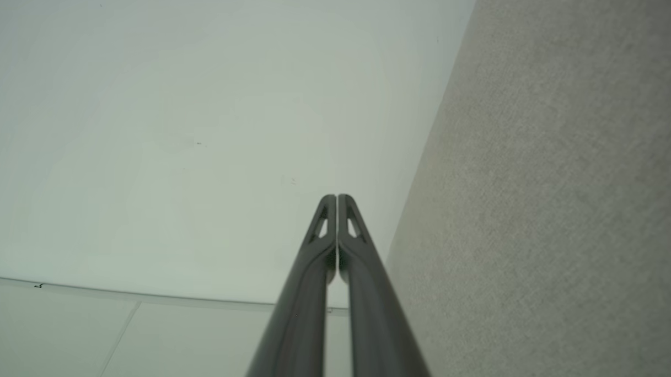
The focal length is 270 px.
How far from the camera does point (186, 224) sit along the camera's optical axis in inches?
33.31

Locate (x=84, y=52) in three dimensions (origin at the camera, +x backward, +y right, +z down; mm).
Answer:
(-575, -567, -308)

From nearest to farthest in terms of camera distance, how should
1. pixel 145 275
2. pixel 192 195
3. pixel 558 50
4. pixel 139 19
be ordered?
pixel 558 50 < pixel 139 19 < pixel 192 195 < pixel 145 275

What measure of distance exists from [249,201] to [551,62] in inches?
28.84

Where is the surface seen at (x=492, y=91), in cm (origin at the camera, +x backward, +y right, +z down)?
(-24.3, 14.3, -8.9)

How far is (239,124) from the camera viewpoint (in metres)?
0.646

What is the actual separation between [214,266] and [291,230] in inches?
13.87

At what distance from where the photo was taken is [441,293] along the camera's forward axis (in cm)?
30.2

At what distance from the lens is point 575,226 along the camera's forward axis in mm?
151

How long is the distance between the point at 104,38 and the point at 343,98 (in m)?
0.536

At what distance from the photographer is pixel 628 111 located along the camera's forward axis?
12.7 cm

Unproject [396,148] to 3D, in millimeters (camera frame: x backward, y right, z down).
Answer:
(-652, 147, -98)

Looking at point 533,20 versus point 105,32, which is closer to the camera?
point 533,20

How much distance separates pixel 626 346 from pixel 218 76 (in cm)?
69.2

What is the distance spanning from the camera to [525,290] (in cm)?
18.3

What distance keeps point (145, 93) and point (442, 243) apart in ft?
2.336

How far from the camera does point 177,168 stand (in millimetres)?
732

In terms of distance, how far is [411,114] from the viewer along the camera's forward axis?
60.1cm

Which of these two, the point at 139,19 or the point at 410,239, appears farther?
the point at 139,19

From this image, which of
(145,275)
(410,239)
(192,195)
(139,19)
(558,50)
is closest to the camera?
(558,50)

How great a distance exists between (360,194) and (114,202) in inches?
29.88

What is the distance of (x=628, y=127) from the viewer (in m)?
0.126
